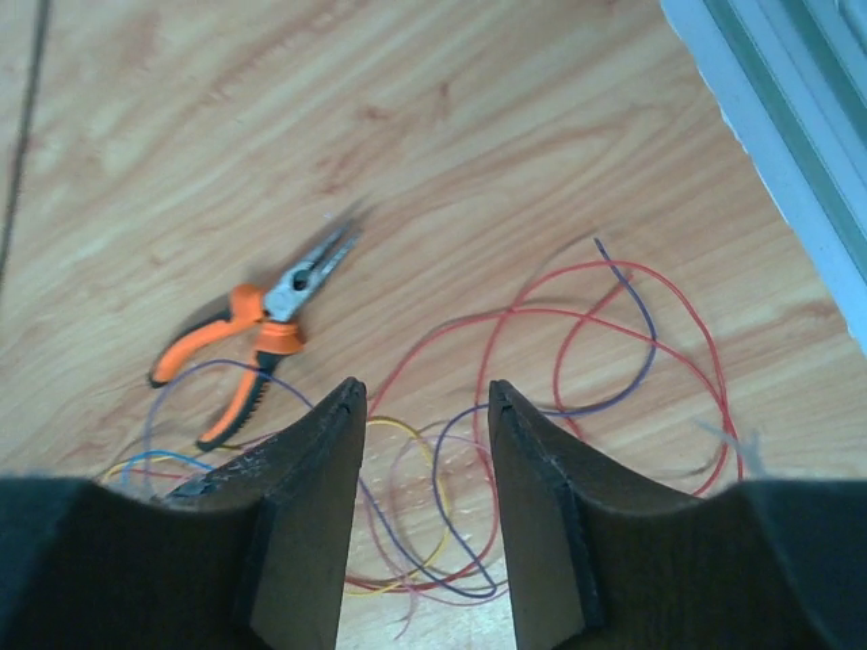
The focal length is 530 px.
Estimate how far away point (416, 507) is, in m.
0.282
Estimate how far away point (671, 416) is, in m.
0.243
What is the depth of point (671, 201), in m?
0.237
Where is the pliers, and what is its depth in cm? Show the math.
Position in the image: (272, 308)
Edge pixels: (242, 284), (299, 351)
Span in the image = sqrt((299 - 242)**2 + (351 - 284)**2) = 88 px
True span ~ 4.7 cm
Distance = focal length * true span / span in the image = 530 * 4.7 / 88 = 28.3 cm
